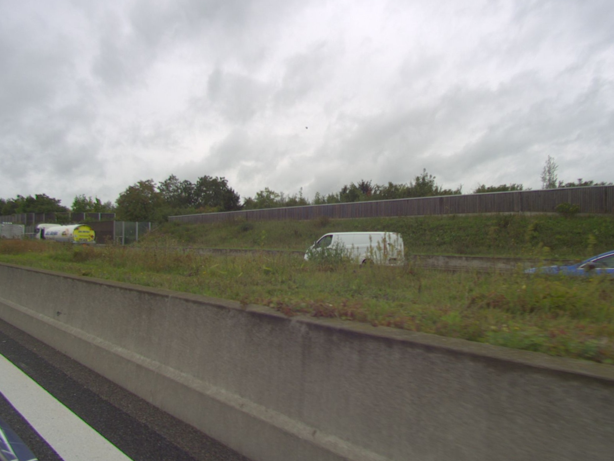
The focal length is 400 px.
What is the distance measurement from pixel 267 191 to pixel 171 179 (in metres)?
34.2

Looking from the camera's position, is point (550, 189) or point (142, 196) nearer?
point (550, 189)

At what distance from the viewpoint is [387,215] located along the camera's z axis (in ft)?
116

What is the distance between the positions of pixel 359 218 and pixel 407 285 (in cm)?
3251

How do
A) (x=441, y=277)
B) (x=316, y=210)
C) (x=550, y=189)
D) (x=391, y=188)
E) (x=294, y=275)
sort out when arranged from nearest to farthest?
1. (x=441, y=277)
2. (x=294, y=275)
3. (x=550, y=189)
4. (x=391, y=188)
5. (x=316, y=210)

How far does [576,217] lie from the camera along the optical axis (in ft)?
83.4

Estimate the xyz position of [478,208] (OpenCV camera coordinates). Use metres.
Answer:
(12.95, -1.60, 30.04)

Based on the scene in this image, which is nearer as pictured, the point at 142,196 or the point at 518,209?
the point at 518,209

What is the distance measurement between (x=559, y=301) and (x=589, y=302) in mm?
202

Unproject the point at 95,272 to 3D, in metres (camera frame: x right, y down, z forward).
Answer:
(-3.89, 0.74, 7.43)

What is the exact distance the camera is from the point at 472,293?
14.3 feet

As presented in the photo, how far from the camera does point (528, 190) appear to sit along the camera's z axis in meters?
29.9

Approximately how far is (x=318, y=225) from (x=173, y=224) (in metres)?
30.5

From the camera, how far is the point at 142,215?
6781 centimetres

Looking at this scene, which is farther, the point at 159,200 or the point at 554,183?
the point at 159,200

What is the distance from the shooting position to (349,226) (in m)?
35.6

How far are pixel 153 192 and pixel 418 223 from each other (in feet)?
173

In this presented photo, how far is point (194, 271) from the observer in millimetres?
6936

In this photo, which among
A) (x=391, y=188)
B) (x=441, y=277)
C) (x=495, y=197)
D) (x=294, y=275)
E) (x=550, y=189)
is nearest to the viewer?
(x=441, y=277)

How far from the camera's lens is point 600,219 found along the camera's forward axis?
2409 cm

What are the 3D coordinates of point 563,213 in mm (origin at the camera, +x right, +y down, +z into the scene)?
(17063, -1090, 26337)

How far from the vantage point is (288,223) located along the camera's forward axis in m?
42.2

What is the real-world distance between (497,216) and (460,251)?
561 centimetres
